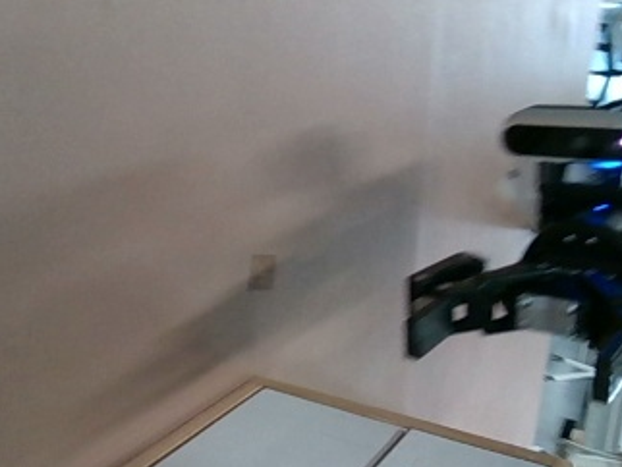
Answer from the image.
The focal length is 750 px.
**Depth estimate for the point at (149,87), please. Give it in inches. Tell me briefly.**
The z-distance from the camera to the point at (149,87) is 14.6 in.

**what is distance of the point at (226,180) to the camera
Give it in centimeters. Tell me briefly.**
The depth of the point at (226,180) is 44.0 cm.

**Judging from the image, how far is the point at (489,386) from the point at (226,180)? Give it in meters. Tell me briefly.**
Straight-line distance, the point at (489,386) to the point at (226,180): 0.775 m.

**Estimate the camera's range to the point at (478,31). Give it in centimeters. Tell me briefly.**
From where the picture was taken, the point at (478,31) is about 79.0 cm away.

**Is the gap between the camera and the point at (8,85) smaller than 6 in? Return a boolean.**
False

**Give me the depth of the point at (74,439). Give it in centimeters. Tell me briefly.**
The point at (74,439) lies at roughly 35.5 cm from the camera.

